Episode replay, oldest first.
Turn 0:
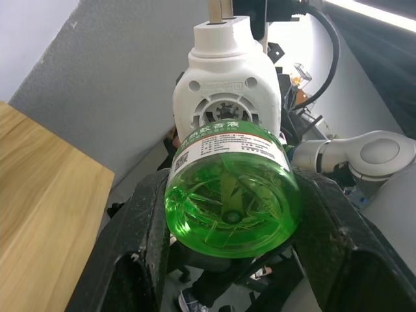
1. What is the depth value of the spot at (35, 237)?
around 13 inches
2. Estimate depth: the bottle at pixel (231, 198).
around 3 inches
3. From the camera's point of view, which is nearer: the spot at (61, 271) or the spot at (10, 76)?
the spot at (61, 271)
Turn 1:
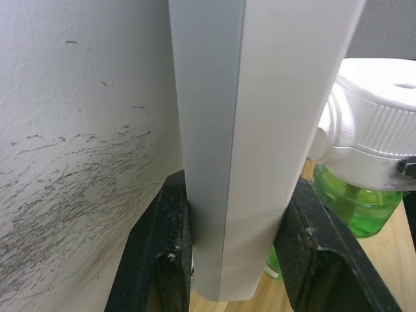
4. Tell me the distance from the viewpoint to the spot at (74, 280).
around 4 inches
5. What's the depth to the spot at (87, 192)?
around 3 inches
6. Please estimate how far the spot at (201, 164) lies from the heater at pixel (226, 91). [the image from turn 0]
around 2 inches
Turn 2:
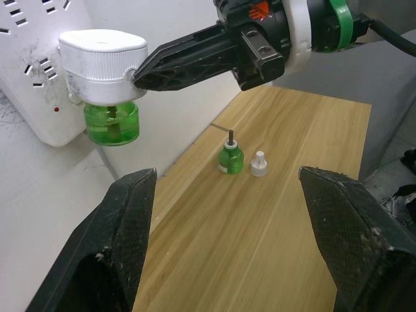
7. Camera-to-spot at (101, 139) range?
around 8 inches
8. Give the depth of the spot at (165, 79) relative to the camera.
around 7 inches
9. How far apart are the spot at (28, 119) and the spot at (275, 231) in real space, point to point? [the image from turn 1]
around 3 inches
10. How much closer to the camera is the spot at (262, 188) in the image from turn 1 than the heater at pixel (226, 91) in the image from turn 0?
2 inches
